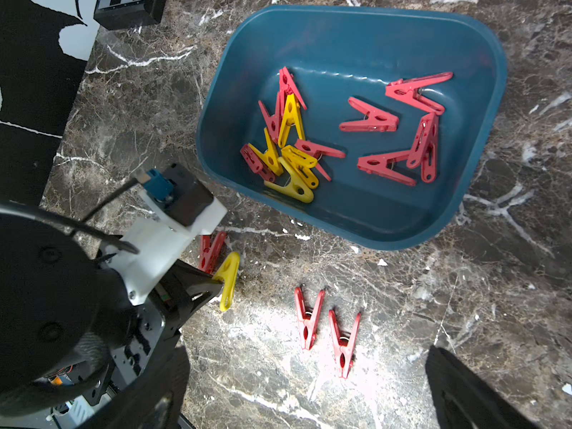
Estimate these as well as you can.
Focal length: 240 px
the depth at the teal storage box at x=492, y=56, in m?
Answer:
0.148 m
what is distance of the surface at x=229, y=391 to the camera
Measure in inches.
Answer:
10.9 in
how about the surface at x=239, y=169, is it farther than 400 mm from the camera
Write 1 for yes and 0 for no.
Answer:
0
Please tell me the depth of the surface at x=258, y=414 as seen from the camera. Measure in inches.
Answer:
10.2 in
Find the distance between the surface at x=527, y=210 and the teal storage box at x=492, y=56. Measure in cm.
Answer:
11.5 cm
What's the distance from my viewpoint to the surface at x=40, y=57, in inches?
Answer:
20.2 in
